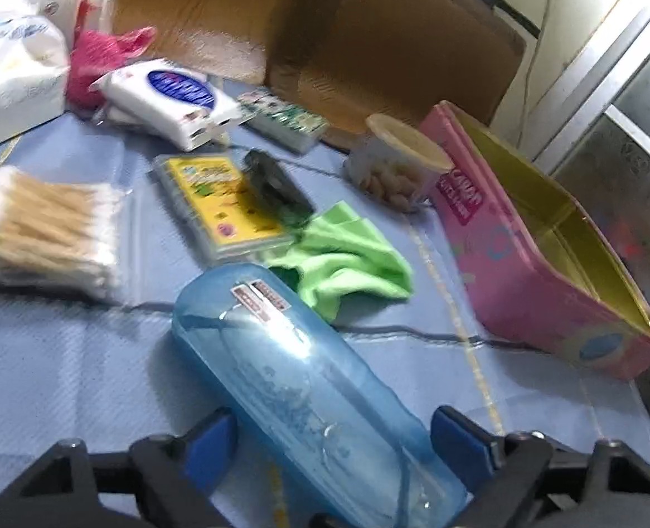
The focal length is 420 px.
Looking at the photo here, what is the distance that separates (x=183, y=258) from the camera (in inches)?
8.32

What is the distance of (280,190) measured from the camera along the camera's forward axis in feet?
0.81

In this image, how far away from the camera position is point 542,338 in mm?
320

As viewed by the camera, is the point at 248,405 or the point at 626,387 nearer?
the point at 248,405

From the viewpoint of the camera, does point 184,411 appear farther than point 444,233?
No

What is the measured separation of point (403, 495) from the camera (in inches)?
5.41

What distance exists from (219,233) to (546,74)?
72.1 cm

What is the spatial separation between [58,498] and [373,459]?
113 mm

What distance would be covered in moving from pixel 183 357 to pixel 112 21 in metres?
0.44

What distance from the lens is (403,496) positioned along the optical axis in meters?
0.14

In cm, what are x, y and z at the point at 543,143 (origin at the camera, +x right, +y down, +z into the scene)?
(42.6, -25.2, 72.2)

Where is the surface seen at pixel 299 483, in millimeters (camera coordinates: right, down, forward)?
(-10, 82, 140)

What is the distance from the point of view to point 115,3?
377 millimetres

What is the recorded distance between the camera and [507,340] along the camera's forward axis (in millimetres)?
312

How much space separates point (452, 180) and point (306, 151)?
5.80 inches

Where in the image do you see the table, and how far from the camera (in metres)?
(23,369), 0.129 metres

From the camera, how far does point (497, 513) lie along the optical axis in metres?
0.06
